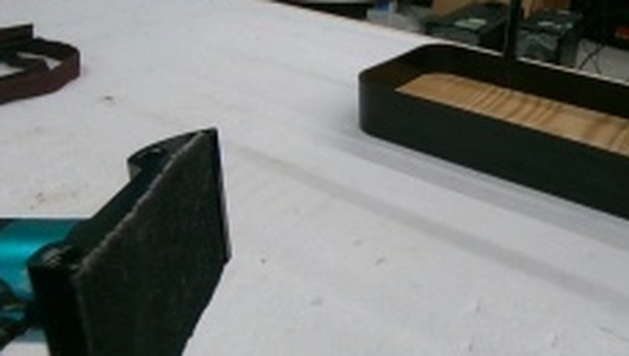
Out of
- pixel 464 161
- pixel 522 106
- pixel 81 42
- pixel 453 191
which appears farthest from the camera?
pixel 81 42

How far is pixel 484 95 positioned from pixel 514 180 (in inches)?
3.64

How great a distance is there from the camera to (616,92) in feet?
1.06

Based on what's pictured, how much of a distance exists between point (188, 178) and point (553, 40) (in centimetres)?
174.7

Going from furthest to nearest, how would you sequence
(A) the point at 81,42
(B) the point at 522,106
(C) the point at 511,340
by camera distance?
(A) the point at 81,42 > (B) the point at 522,106 > (C) the point at 511,340

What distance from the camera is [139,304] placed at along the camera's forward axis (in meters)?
0.08

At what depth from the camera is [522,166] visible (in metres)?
0.28

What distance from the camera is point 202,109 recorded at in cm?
36.5

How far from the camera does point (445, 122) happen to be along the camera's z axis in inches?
11.66

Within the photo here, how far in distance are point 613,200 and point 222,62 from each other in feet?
0.95

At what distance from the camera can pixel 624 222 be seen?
0.25m

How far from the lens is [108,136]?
0.33m

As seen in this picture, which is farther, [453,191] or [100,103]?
[100,103]

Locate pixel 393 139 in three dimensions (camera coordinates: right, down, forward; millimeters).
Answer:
(43, -21, 322)

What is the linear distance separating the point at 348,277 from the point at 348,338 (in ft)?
0.10

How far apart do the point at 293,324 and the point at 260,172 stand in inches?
4.21

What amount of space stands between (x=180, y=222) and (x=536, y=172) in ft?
0.73

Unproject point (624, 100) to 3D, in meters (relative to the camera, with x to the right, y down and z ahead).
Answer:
(0.179, -0.044, 0.323)

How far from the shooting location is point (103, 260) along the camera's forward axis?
0.07 meters

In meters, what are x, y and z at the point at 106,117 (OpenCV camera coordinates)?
(-0.115, -0.035, 0.355)

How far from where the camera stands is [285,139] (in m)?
0.33

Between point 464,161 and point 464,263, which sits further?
point 464,161

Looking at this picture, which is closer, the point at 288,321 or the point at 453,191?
the point at 288,321
